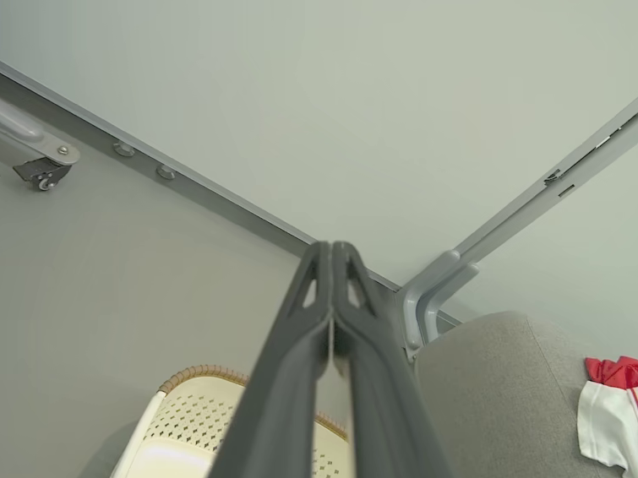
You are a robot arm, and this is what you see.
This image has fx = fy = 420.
> How much distance separates the camera from the spot at pixel (7, 383)? Roughly is fine.
Approx. 462 millimetres.
> Distance, the spot at pixel (7, 383) to the spot at pixel (438, 357)? Roughly is fine.
Approx. 622 millimetres.
> Depth to the spot at pixel (422, 283), please. Roughly is fine.
Approx. 955 millimetres.
> Say whether the spot at pixel (573, 427) is located less than 220 millimetres from the camera that shot this.
No.
> distance from camera to the spot at pixel (253, 311)? Roughly is fine.
Approx. 759 millimetres.
> How far off is the spot at pixel (573, 427) from the spot at pixel (320, 116)? Roughly is fine.
Approx. 586 millimetres.
> Tell me the distance from the viewpoint to the spot at pixel (438, 357). Roughly is fine.
Approx. 721 millimetres.
> Compare the depth of the spot at pixel (480, 196) and the spot at pixel (320, 116); which is closer to the camera?
The spot at pixel (320, 116).
